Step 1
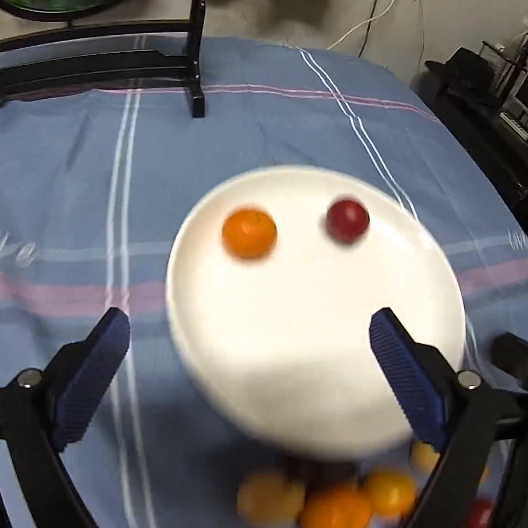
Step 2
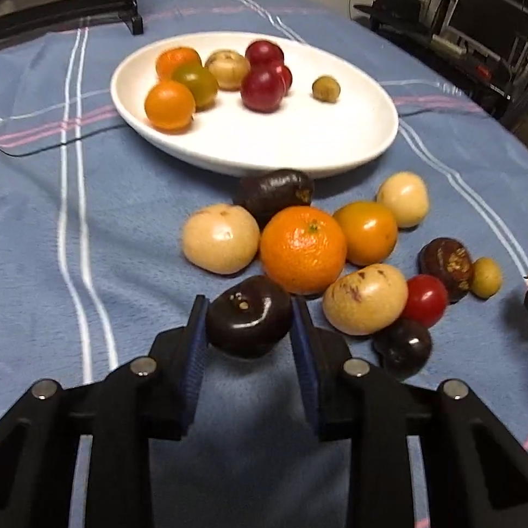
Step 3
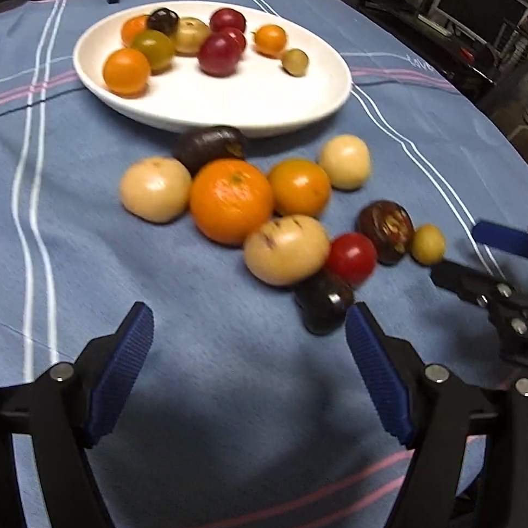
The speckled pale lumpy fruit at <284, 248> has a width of 4.1 cm.
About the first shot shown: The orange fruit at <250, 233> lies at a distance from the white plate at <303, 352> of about 10.1 cm.
